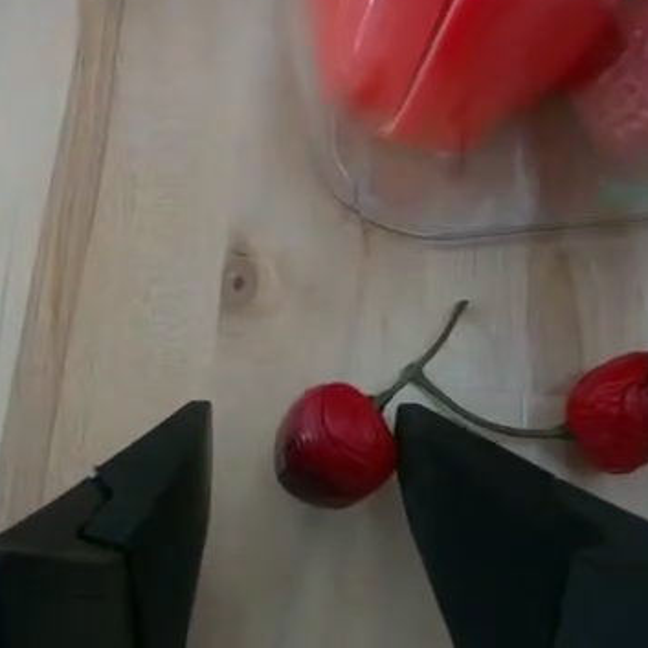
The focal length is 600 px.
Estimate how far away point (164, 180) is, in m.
0.139
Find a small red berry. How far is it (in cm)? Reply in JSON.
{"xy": [333, 439], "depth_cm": 10.1}
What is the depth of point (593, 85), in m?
0.111
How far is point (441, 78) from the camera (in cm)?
9.8
